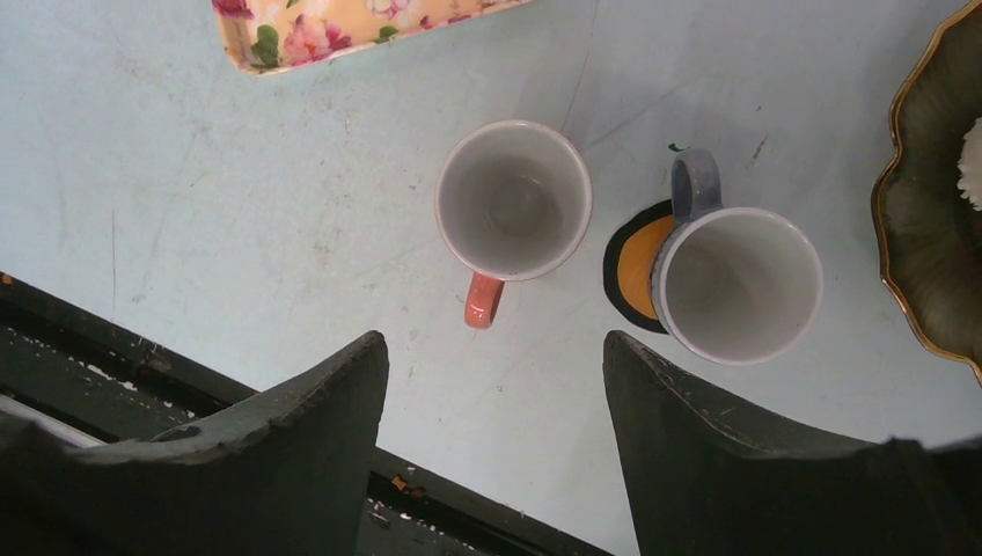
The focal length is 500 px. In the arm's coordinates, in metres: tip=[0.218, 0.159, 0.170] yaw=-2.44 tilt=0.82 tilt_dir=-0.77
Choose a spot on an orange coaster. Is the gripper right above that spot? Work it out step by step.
Orange coaster: at (639, 238)
Spot straight below the gripper: (524, 288)
Gap right in the image ~ 0.070 m
Gap up in the image ~ 0.031 m
Image right, in the arm's axes = (cos(yaw), sin(yaw)) = (cos(-2.44), sin(-2.44)) = (-0.764, -0.645)
Image up, in the arm's axes = (-sin(yaw), cos(yaw)) = (0.645, -0.764)
Move = gap right * image right + gap up * image up = 0.070 * (-0.764, -0.645) + 0.031 * (0.645, -0.764) = (-0.033, -0.069) m
Goal = tip + move = (0.218, 0.159) + (-0.033, -0.069) = (0.185, 0.090) m
Length of the move = sqrt((-0.033)**2 + (-0.069)**2) = 0.076 m
Lined up (within 0.02 m)? 0.076 >= 0.02, so no
